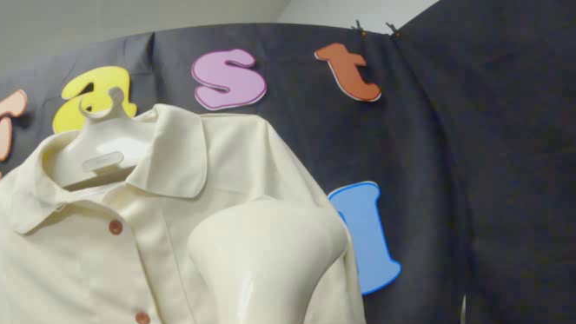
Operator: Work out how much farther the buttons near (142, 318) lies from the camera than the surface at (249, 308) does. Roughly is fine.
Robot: 7 cm
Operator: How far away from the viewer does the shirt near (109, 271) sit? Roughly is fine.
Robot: 19 cm
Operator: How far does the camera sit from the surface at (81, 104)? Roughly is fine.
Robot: 57 cm
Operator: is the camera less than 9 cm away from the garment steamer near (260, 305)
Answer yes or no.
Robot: no
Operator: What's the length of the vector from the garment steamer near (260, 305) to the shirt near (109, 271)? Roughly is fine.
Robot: 17 cm
